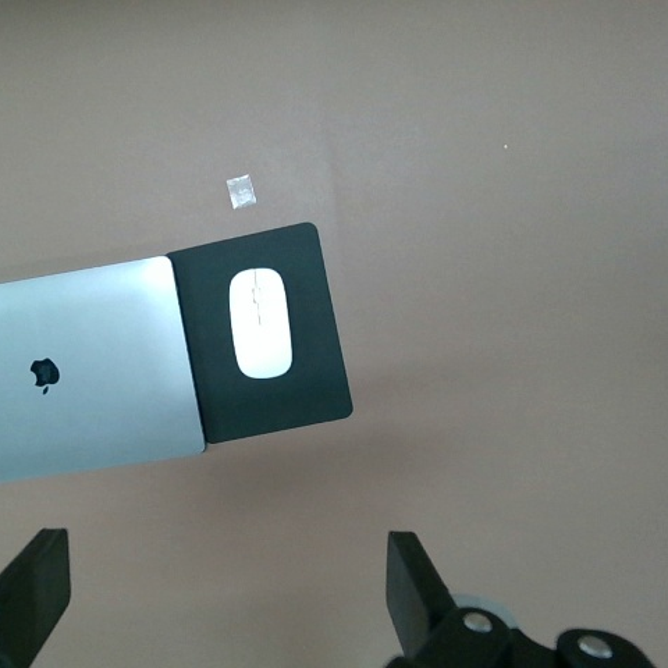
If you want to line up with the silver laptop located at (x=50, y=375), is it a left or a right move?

left

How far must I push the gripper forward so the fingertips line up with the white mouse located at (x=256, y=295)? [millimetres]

396

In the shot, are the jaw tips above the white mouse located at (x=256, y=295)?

No

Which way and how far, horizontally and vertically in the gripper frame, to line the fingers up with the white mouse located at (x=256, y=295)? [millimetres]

right by 3 / up by 73

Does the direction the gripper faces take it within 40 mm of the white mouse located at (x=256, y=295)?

No

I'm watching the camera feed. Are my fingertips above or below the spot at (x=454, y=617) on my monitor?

Above

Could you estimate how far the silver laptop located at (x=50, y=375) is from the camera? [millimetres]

560

